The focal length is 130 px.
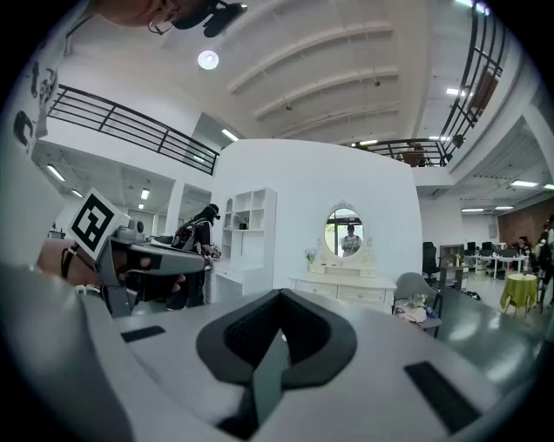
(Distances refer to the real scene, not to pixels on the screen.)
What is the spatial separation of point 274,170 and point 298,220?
3.501ft

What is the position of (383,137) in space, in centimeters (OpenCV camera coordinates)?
(478.2, -377.5, 438.3)

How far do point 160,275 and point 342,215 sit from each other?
1732 millimetres

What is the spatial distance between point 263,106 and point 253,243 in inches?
224.41

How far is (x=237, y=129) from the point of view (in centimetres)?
449.2

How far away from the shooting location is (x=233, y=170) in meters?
3.069

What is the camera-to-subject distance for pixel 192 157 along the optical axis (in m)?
3.293

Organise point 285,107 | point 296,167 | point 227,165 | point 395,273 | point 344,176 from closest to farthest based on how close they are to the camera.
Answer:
point 395,273, point 344,176, point 296,167, point 227,165, point 285,107

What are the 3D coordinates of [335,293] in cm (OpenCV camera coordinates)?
(54.9, 68.3, 108.4)

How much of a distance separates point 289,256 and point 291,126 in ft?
19.080

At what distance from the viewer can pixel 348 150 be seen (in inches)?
65.91

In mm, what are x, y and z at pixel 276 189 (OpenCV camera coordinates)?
(-8, -542, 2216)

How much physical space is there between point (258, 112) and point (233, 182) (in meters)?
4.105

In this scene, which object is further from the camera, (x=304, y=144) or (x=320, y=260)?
(x=304, y=144)

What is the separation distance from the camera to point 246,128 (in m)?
4.863

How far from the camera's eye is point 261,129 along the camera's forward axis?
549.0cm

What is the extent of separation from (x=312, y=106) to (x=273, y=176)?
465.2 cm

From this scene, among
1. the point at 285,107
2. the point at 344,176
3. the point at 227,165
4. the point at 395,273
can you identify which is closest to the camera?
the point at 395,273

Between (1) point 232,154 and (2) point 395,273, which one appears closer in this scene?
(2) point 395,273

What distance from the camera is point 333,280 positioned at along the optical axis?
1.160 meters

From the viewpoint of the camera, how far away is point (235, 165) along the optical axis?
3064mm

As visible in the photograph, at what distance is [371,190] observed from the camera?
55.99 inches

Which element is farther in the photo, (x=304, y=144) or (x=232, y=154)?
(x=232, y=154)
